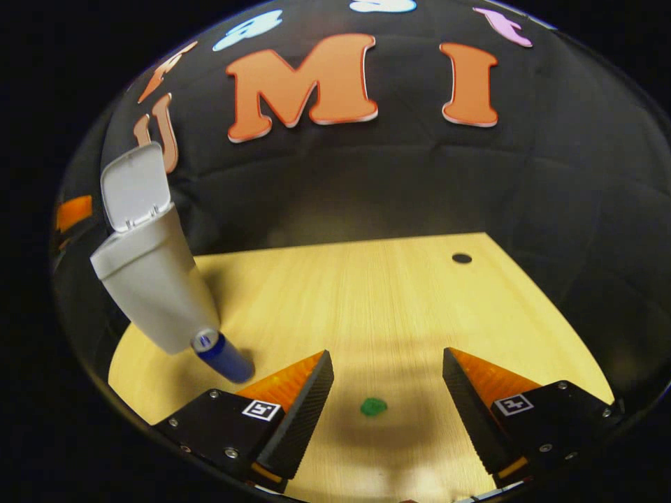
pixel x=518, y=402 range from camera ... 5 cm
pixel x=551, y=291 z distance from camera ... 58 cm
pixel x=460, y=305 camera range ... 35 cm
pixel x=493, y=119 depth ... 37 cm
pixel x=551, y=291 to pixel x=493, y=119 dist ... 80 cm
pixel x=308, y=119 camera distance ... 43 cm
depth of pixel x=462, y=131 ... 41 cm
